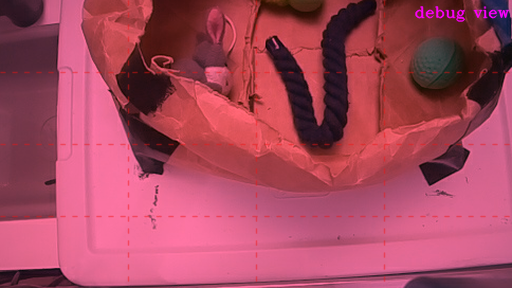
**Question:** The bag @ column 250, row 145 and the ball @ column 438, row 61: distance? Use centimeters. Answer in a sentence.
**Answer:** My estimate is 18.2 cm.

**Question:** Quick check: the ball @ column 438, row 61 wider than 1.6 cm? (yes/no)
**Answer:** yes

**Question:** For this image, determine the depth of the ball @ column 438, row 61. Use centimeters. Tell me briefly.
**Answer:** 25.5 cm from the camera.

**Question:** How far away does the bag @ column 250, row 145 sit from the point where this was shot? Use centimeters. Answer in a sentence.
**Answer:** It's 16.8 cm away.

